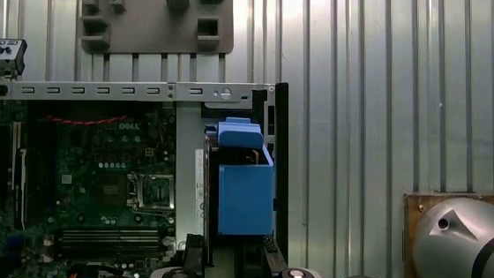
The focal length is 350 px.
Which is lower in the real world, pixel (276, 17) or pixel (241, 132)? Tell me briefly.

Of pixel (276, 17) and pixel (241, 132), pixel (276, 17) is lower.

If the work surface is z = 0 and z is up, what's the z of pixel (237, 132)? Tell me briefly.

Measured up from the work surface, pixel (237, 132) is at 34.9 cm.

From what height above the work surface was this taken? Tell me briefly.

The camera is 48.2 cm above the work surface.

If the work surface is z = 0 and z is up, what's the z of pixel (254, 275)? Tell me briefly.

Pixel (254, 275) is 35.2 cm above the work surface.

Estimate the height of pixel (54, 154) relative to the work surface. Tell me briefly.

Measured up from the work surface, pixel (54, 154) is at 2.3 cm.

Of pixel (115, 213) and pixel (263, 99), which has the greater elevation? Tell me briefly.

Of pixel (115, 213) and pixel (263, 99), pixel (263, 99) is higher.

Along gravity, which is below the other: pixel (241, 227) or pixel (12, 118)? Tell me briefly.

The one that's lower is pixel (12, 118).

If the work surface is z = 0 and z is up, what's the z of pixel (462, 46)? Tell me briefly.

Measured up from the work surface, pixel (462, 46) is at 0.0 cm.

